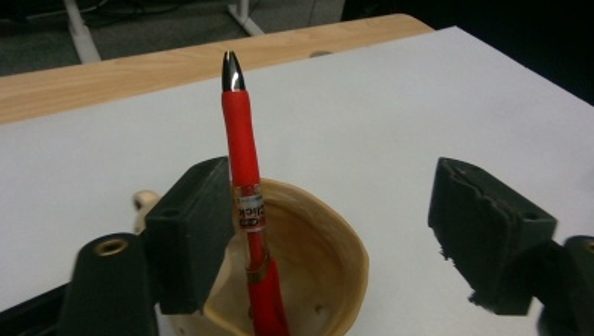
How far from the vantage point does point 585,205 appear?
0.285 meters

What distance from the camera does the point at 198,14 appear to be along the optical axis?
1710 mm

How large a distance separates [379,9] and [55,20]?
1440mm

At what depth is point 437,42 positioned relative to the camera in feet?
1.510

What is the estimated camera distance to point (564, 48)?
67.4cm

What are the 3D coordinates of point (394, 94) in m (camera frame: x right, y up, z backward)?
(0.106, 0.081, -0.356)

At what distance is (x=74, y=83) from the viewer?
319 mm

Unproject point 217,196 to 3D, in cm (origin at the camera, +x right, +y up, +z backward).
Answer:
(-2.0, -0.7, -8.4)

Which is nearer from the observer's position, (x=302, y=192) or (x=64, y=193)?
(x=302, y=192)

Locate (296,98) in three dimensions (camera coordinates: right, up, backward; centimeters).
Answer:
(-0.1, 6.8, -32.3)

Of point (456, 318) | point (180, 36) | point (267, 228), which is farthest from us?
point (180, 36)

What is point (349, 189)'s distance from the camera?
0.255 m

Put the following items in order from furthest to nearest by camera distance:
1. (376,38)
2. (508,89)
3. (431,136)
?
1. (376,38)
2. (508,89)
3. (431,136)

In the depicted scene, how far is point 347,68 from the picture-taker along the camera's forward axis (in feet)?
1.232

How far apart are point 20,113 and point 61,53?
1342 millimetres

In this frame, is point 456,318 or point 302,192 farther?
point 456,318

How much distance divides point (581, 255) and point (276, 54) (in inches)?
15.41

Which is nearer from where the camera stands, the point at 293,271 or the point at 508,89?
the point at 293,271

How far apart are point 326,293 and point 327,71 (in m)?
0.265

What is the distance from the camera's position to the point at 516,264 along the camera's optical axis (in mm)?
67

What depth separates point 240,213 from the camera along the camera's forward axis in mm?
108

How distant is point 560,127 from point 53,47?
1.698 meters

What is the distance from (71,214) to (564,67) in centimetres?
88.4
